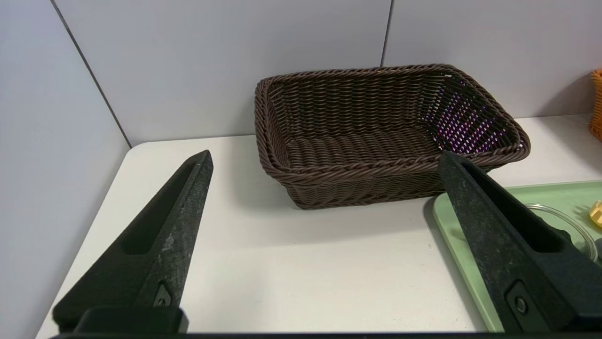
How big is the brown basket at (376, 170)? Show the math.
Physical size ~ 30.0 cm
Edges: (257, 145), (516, 121)
Apparent size = sqrt((516 - 257)**2 + (145 - 121)**2) = 260 px
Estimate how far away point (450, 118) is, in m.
0.441
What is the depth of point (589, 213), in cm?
36.3
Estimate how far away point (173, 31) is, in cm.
38.3
